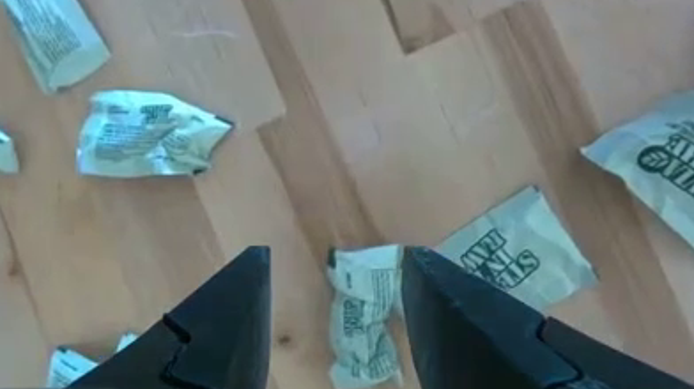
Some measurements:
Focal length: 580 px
Check whether the sachets measures more than 0.05 m from side to side. Yes or no? Answer: No
